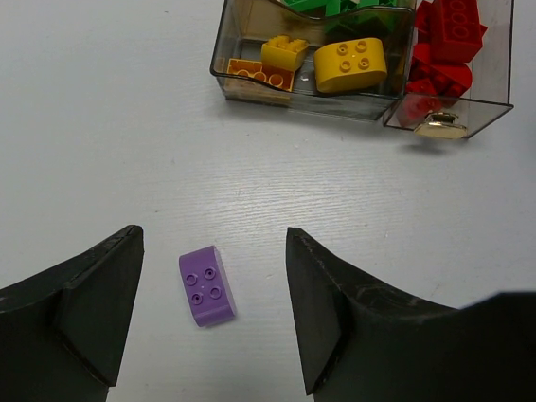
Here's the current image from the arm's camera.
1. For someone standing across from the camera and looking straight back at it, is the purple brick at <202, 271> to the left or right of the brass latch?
Right
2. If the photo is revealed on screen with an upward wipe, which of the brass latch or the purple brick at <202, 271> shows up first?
The purple brick
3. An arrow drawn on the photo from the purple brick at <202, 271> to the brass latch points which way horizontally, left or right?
Right
